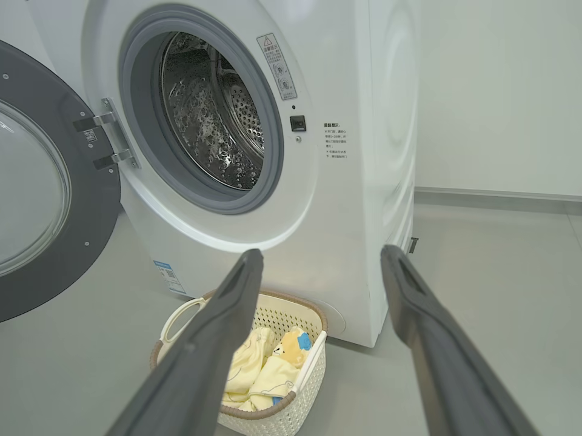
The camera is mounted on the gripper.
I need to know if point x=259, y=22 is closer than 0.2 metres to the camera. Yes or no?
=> no
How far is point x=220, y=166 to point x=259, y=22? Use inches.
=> Approximately 11.5 inches.
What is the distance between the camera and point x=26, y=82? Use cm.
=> The camera is 48.9 centimetres from point x=26, y=82.
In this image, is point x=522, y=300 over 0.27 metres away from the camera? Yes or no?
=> yes
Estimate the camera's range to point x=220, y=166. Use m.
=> The depth is 0.609 metres.
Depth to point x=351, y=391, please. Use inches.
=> It's roughly 21.9 inches from the lens.
